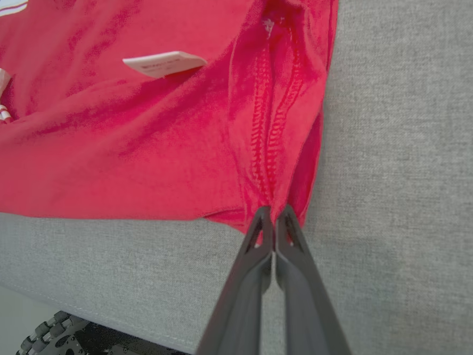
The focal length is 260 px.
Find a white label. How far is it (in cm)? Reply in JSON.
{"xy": [163, 64], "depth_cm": 15.1}
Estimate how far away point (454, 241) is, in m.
0.105
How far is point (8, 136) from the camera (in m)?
0.195
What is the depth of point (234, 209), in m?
0.142
